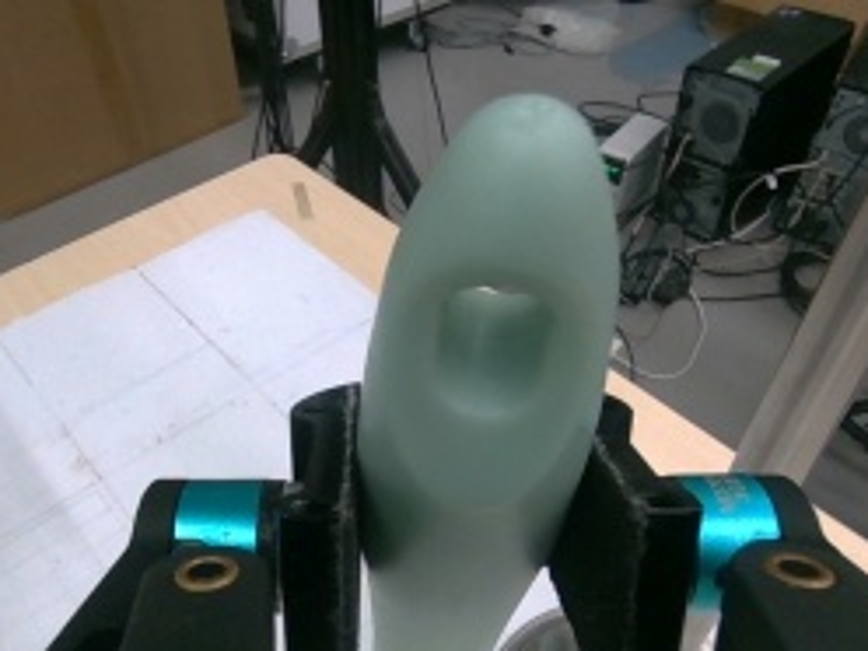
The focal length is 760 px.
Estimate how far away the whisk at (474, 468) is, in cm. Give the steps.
Real size ≈ 2.5 cm
Endpoints: (359, 449), (576, 486)
Apparent size = √((576 - 359)² + (486 - 449)²) = 220 px
Depth = focal length × real size / apparent size = 760 × 2.5 / 220 = 8.6 cm
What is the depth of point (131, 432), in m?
0.540
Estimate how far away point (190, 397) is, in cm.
56.0
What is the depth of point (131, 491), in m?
0.506
